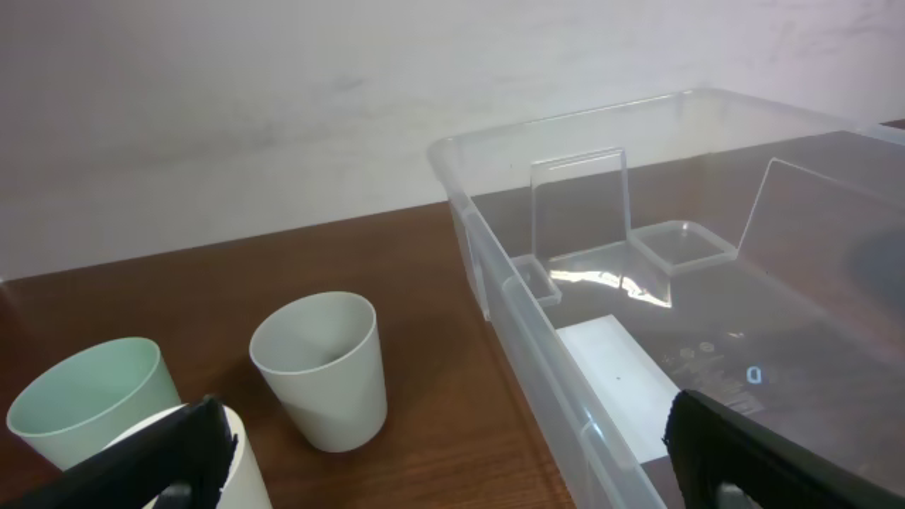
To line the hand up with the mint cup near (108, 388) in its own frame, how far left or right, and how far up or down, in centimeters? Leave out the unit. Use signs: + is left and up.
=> (22.9, -14.0)
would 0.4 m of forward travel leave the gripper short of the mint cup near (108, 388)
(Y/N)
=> N
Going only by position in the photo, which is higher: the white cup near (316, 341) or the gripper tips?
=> the white cup near (316, 341)
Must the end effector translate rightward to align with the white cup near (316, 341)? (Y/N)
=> N
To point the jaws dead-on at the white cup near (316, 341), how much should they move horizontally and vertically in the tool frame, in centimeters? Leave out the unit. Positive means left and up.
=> (9.6, -12.3)
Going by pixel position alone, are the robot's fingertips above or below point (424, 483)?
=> above
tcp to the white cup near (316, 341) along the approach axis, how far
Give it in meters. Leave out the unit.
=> 0.191
